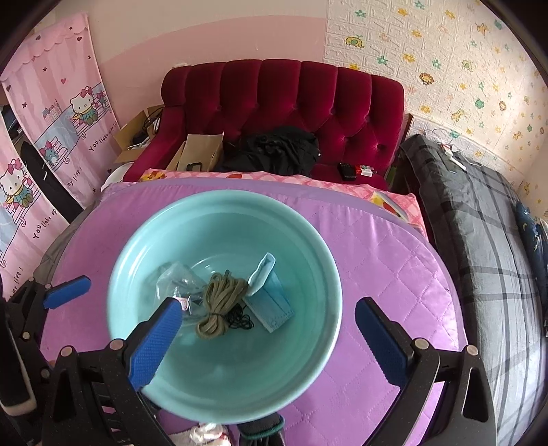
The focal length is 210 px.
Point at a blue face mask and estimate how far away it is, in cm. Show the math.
Pixel: (265, 299)
Opposite edges: (244, 301), (282, 288)
Size in pixels = √((282 − 244)² + (301 − 288)²) = 40 px
Physical size ≈ 5.8 cm
Depth = focal length × physical size ÷ size in pixels = 210 × 5.8 ÷ 40 = 30.4 cm
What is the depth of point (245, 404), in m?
0.150
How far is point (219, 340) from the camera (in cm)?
25.9
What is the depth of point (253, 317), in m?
0.277
